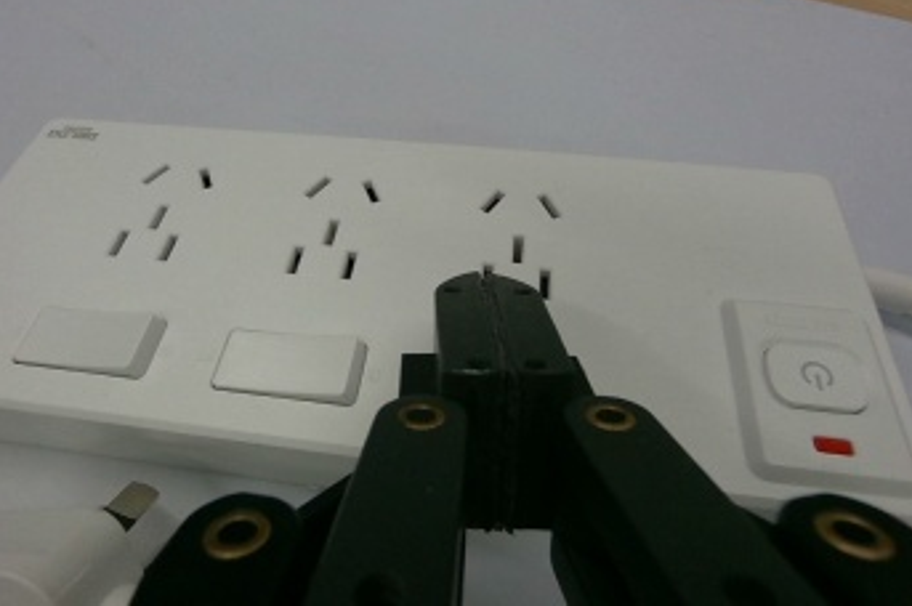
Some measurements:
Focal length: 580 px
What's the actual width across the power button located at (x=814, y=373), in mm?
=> Best guess: 18 mm.
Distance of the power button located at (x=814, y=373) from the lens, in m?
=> Roughly 0.111 m from the viewpoint.
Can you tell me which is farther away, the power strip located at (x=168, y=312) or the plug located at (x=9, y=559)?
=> The power strip is the more distant one.
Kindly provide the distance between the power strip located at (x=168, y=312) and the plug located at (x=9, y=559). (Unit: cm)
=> Close to 5.4 cm.
